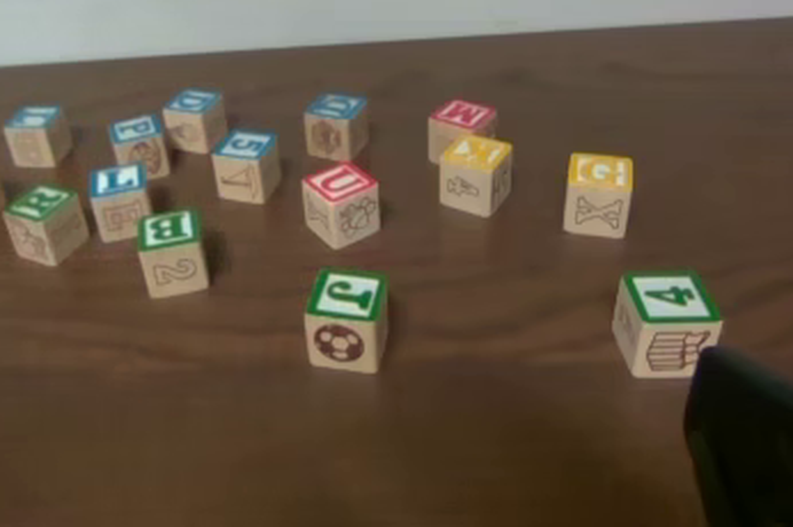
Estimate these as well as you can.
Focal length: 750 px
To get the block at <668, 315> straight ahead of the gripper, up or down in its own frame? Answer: down
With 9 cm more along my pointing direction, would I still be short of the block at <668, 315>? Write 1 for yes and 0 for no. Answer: 1
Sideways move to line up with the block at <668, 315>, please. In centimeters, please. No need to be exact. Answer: right: 15 cm
